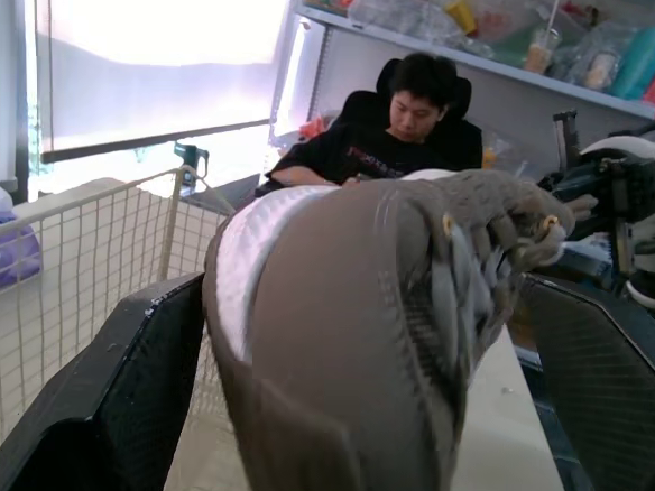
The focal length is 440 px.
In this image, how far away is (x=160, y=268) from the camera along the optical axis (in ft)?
1.116

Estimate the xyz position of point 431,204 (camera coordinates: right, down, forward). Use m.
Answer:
(0.022, -0.009, 0.092)

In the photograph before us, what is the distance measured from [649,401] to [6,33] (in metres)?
1.107

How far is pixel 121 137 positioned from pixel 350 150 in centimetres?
62.7

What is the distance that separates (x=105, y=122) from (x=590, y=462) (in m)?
1.233

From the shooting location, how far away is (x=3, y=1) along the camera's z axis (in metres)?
0.823

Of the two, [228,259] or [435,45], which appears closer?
[228,259]

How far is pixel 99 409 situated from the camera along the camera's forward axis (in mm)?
57

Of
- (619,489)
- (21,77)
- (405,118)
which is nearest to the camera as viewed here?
(619,489)

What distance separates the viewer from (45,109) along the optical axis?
0.936 meters

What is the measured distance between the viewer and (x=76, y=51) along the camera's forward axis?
0.964 metres

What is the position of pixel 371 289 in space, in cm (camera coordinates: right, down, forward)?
(0.7, 0.7, 7.2)

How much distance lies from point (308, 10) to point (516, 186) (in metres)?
1.552

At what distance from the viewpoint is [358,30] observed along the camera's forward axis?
1440mm

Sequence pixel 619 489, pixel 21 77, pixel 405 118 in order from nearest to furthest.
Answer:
pixel 619 489
pixel 21 77
pixel 405 118

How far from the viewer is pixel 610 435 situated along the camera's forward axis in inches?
2.72

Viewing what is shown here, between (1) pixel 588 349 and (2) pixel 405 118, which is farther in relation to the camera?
(2) pixel 405 118

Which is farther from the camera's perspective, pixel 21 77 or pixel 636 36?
pixel 636 36

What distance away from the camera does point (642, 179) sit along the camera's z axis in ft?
0.789

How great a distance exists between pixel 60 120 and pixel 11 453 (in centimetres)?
112.3

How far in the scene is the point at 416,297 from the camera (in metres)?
0.076

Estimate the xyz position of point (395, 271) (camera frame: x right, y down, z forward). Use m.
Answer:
(0.012, 0.004, 0.075)

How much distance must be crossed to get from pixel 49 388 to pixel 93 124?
46.41 inches
